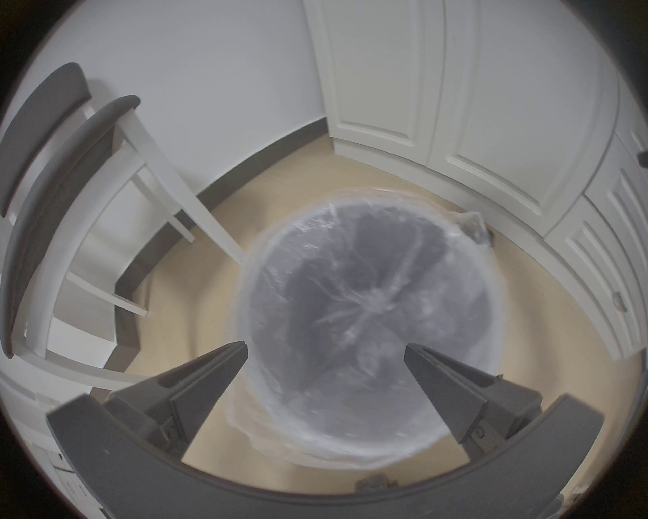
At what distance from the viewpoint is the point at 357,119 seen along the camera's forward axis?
48.0 centimetres

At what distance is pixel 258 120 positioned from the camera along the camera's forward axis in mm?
562

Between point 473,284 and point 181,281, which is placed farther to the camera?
point 181,281

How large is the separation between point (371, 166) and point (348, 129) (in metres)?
0.164

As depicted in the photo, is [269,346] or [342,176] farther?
[342,176]

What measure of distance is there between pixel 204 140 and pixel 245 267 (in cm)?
64.2

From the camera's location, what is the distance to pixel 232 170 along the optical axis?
2.011 ft

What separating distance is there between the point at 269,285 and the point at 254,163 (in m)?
0.720

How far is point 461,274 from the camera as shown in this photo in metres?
0.140

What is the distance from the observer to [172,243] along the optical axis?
56.7 centimetres

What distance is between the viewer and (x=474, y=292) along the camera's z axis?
12.5 centimetres

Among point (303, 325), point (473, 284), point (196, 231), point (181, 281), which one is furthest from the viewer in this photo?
point (196, 231)

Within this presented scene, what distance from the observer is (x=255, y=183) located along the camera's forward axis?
2.231 ft

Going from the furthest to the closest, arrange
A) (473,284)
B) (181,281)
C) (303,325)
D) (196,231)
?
1. (196,231)
2. (181,281)
3. (303,325)
4. (473,284)

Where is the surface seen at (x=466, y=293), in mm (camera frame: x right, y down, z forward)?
(132, 30, 133)

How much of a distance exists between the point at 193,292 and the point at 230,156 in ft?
1.740

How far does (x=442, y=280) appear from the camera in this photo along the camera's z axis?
0.161 meters

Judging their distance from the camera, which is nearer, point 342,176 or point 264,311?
point 264,311

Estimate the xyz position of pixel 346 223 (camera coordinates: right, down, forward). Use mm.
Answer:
(24, -42, 194)

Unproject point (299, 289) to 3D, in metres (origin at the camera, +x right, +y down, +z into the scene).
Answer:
(-0.028, 0.032, 0.195)

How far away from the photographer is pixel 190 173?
0.500m

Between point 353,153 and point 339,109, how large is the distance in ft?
0.605

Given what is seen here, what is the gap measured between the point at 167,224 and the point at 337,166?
703 mm
